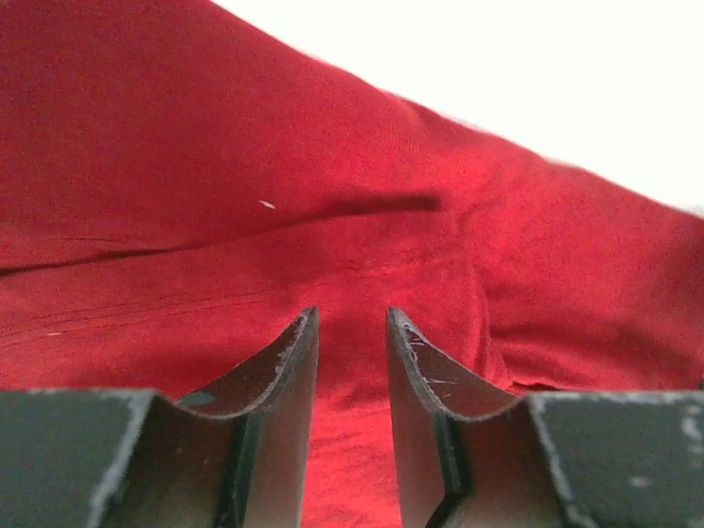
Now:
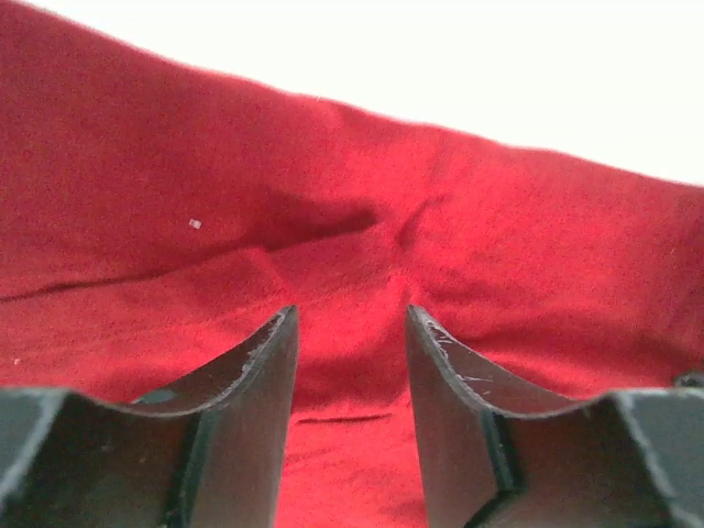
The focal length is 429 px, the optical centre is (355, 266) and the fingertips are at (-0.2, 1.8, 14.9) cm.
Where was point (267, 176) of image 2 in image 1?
[345, 164]
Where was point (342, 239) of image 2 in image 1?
[408, 223]
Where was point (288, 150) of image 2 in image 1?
[370, 139]
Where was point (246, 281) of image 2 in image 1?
[315, 255]
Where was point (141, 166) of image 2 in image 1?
[223, 139]
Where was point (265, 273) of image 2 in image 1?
[334, 248]
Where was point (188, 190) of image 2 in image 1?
[265, 170]
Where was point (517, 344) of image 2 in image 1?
[536, 337]
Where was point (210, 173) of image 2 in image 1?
[290, 157]
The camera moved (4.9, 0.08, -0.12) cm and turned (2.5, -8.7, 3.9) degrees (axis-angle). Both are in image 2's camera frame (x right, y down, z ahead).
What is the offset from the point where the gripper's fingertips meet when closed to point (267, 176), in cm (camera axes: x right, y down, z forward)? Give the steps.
In image 1: (345, 164)
Lens distortion: small
With the camera's turn undone = (345, 164) rotated by (-2.5, 8.7, -3.9) degrees = (404, 182)
Disparity in x = 404 − 267 = 137 px
Pixels from centre = 404 − 355 = 49 px
Depth = (focal length × move right − pixels from centre × move ahead) ÷ disparity = (429 × 4.9 − 49 × (-0.12)) ÷ 137 = (2102.1 − (-5.88)) ÷ 137 = 2107.98 ÷ 137 = 15.4 cm
Right of the camera = (x − centre x) × depth ÷ focal length = (267 − 355) × 15.4 ÷ 429 = -3.2 cm
Down from the camera = (y − centre y) × depth ÷ focal length = (176 − 266) × 15.4 ÷ 429 = -3.2 cm
From the fingertips = (right, down, depth) − fingertips = (-3.2, -3.2, 15.4) − (-0.2, 1.8, 14.9) = (-3.0, -5.0, 0.5) cm
Between the fingers? no
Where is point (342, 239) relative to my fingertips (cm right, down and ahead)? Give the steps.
In image 1: (408, 223)
Lens distortion: small
With the camera's turn undone = (408, 223) rotated by (-2.5, 8.7, -3.9) degrees = (473, 235)
Disparity in x = 473 − 342 = 131 px
Pixels from centre = 473 − 355 = 118 px
Depth = (focal length × move right − pixels from centre × move ahead) ÷ disparity = (429 × 4.9 − 118 × (-0.12)) ÷ 131 = (2102.1 − (-14.16)) ÷ 131 = 2116.26 ÷ 131 = 16.2 cm
Right of the camera = (x − centre x) × depth ÷ focal length = (342 − 355) × 16.2 ÷ 429 = -0.5 cm
Down from the camera = (y − centre y) × depth ÷ focal length = (239 − 266) × 16.2 ÷ 429 = -1.0 cm
From the fingertips = (right, down, depth) − fingertips = (-0.5, -1.0, 16.2) − (-0.2, 1.8, 14.9) = (-0.3, -2.8, 1.3) cm
Between the fingers? no
